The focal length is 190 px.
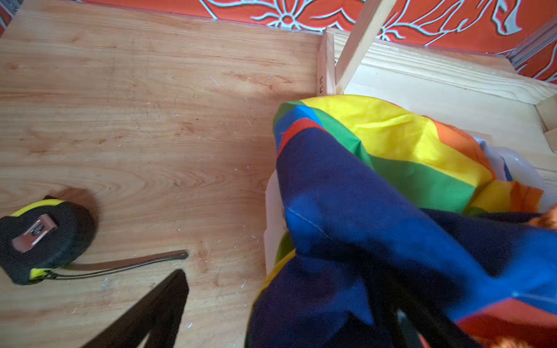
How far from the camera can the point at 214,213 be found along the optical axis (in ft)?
0.86

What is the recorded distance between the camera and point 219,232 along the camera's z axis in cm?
25.5

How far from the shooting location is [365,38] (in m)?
0.25

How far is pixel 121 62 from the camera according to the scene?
32.2 cm

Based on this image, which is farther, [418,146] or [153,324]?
[418,146]

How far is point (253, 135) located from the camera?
0.32 m

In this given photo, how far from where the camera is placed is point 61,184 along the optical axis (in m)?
0.24

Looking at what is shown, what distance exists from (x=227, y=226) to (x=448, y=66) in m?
0.52

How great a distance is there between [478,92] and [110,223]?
72.9 centimetres

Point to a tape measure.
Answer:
(39,238)

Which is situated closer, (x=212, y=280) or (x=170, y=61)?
(x=212, y=280)

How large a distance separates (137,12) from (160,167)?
30.9 centimetres

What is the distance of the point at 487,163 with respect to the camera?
0.20 meters

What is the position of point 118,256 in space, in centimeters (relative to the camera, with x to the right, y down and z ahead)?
(-19.0, 9.6, 22.6)

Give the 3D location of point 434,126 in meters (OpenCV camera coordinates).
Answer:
(0.150, -0.039, 0.191)

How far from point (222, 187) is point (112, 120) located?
0.612 ft

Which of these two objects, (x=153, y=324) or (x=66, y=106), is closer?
(x=153, y=324)

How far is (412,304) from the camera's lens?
0.07m
